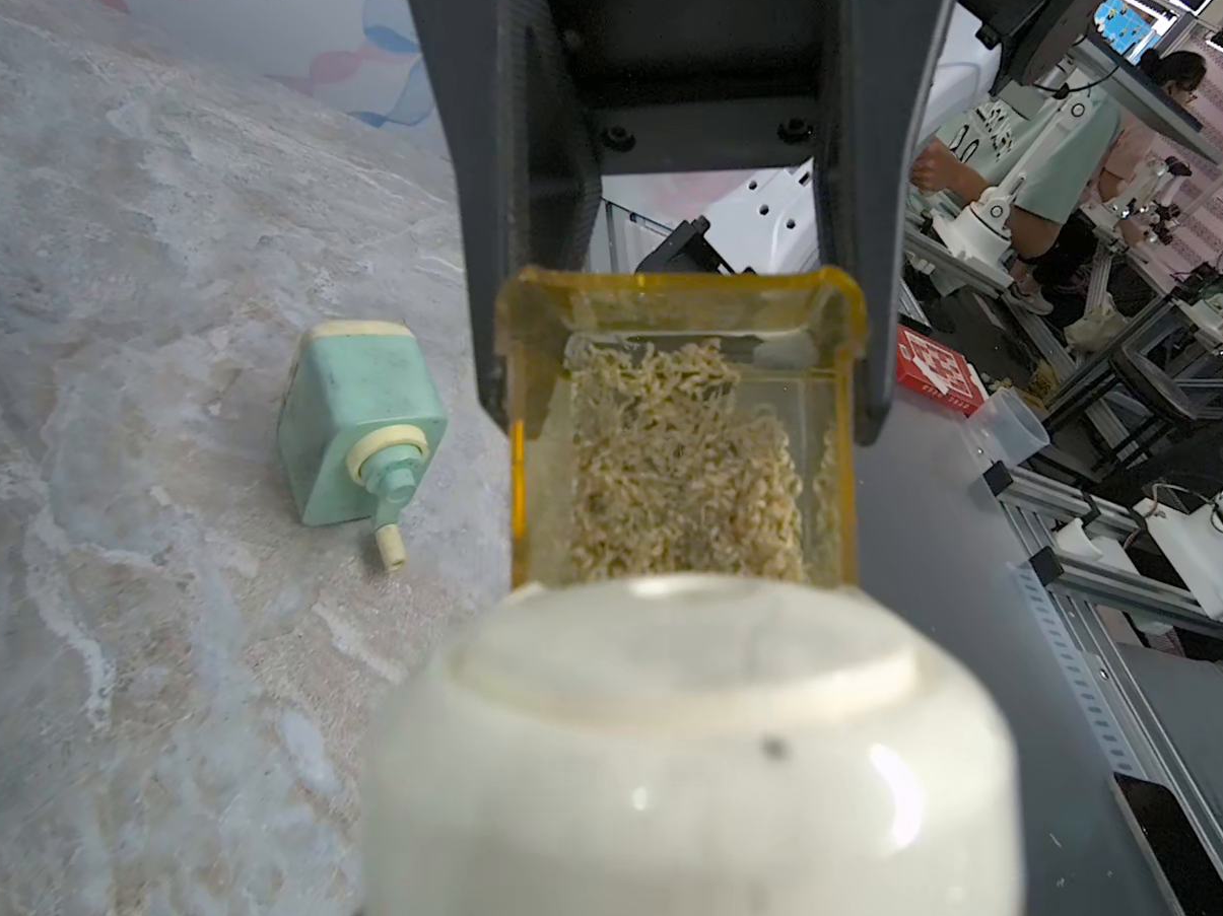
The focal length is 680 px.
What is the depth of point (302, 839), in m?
0.260
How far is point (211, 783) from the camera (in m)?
0.256
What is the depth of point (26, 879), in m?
0.217
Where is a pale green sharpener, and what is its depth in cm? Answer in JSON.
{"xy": [360, 427], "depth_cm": 30.2}
